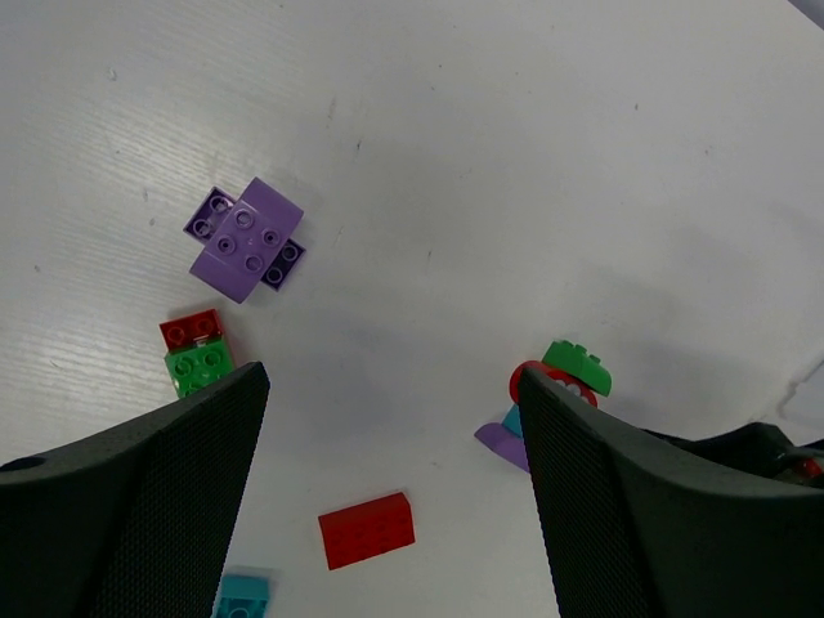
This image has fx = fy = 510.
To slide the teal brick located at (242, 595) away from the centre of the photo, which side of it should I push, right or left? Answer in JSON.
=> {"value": "right"}
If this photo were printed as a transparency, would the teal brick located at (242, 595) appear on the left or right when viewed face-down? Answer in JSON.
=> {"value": "right"}
